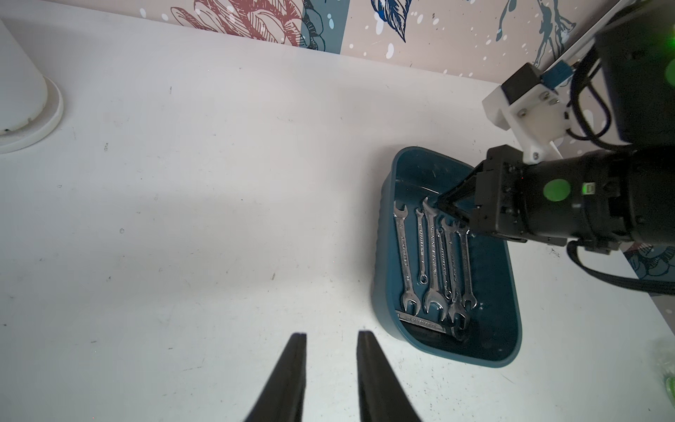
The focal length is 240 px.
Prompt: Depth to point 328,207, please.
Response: 0.333 metres

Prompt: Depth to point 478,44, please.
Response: 0.555 metres

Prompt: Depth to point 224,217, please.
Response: 0.290 metres

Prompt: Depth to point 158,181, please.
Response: 0.288 metres

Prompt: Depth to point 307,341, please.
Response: 0.257 metres

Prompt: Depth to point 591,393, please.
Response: 0.320 metres

